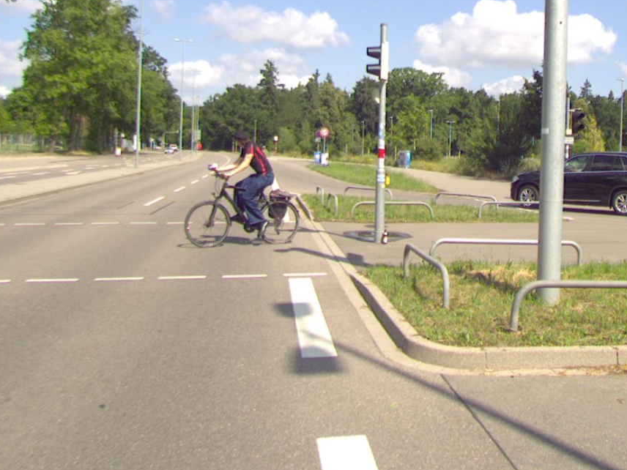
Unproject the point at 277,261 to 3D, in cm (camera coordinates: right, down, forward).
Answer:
(-44, 33, 980)

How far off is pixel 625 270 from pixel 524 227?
6.26m

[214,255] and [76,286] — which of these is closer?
[76,286]

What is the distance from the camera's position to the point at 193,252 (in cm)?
1065

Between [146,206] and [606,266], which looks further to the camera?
[146,206]

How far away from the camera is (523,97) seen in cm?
3832

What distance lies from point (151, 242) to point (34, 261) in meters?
2.24

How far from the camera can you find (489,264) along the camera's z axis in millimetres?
8457

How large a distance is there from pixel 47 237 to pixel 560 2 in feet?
30.4

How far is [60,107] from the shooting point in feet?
273

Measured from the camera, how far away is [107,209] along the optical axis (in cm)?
1824

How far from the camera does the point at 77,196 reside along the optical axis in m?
22.4

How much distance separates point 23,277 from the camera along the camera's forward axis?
8797 mm

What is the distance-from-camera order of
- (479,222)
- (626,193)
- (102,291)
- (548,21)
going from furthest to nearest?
(626,193) → (479,222) → (102,291) → (548,21)

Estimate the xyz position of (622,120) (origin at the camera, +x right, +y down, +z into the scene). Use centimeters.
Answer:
(2801, -988, 6228)

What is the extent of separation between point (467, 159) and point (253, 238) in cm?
3515

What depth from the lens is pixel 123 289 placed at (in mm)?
7947

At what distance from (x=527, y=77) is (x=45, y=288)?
115ft

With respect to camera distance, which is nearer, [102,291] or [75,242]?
[102,291]

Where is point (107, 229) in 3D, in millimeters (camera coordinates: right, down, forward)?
(-3650, -131, 13708)

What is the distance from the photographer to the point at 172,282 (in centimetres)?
831

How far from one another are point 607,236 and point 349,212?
577cm

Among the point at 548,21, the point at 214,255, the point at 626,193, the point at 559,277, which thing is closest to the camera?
the point at 548,21
